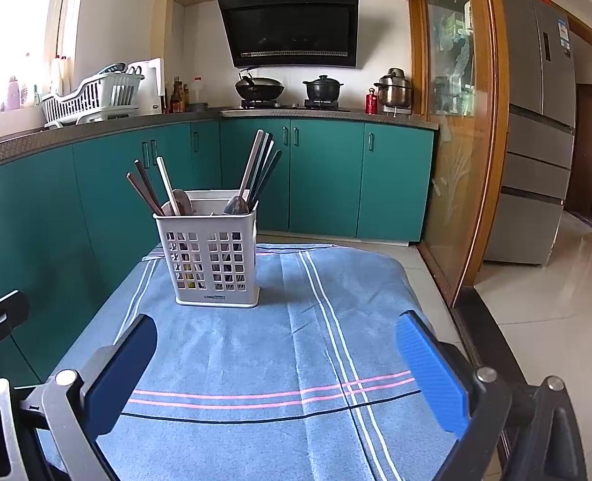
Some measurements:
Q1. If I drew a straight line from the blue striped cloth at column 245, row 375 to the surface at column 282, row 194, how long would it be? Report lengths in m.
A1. Roughly 1.44m.

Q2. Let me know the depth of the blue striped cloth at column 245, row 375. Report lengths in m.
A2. Roughly 0.32m.

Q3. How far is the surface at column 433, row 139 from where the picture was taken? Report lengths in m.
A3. Roughly 1.47m.

